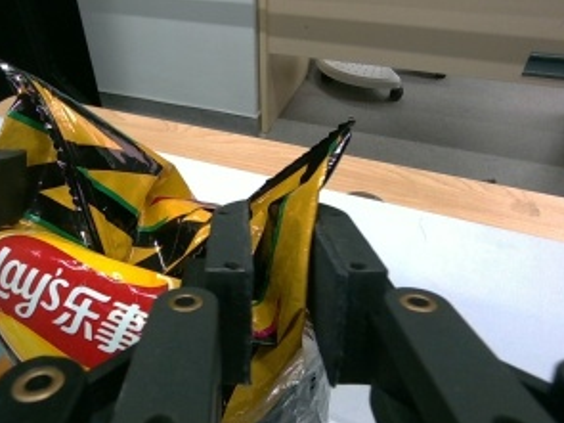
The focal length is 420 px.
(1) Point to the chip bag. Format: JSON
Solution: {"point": [73, 301]}
